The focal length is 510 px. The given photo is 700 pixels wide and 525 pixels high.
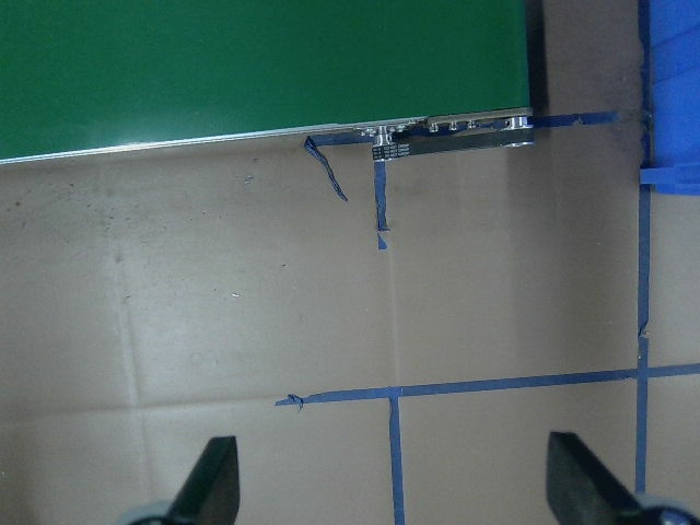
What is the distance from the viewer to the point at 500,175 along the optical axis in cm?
45.6

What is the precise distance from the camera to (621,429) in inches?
19.39

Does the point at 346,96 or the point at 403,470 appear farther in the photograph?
the point at 403,470

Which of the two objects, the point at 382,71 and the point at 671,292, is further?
the point at 671,292

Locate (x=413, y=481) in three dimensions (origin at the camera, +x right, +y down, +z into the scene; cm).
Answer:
(6.1, 21.5, 49.9)

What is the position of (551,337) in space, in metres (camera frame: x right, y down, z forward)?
(0.188, 0.070, 0.479)

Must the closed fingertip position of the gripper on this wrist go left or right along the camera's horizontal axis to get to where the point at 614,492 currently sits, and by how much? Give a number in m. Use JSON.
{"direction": "right", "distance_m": 0.046}

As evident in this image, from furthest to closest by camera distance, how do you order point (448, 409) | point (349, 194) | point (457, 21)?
point (448, 409), point (349, 194), point (457, 21)

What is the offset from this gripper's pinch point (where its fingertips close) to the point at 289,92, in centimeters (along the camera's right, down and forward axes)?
(-5.8, -18.4, 21.7)

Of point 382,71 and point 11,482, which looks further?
point 11,482

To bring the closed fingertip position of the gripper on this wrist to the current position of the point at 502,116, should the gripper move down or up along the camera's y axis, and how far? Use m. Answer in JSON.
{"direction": "up", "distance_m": 0.166}

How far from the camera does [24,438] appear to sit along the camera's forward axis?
0.49 metres

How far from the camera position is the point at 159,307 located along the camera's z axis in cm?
47.3

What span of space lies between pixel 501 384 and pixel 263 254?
0.26 meters

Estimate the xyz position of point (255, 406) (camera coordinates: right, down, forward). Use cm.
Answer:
(-9.3, 13.8, 48.8)

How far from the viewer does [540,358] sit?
482 mm

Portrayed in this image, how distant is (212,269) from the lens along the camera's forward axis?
1.536 ft

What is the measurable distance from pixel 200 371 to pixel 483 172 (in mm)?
321

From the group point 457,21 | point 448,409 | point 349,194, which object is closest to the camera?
point 457,21

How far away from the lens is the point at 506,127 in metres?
0.38

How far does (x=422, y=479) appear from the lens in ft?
1.64

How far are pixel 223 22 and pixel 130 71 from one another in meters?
0.08

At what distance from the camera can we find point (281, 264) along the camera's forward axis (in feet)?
1.53

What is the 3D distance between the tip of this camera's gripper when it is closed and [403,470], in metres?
0.37

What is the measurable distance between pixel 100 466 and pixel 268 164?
1.108ft

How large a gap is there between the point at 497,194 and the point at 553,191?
51 mm

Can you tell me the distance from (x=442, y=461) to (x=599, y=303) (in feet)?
0.70
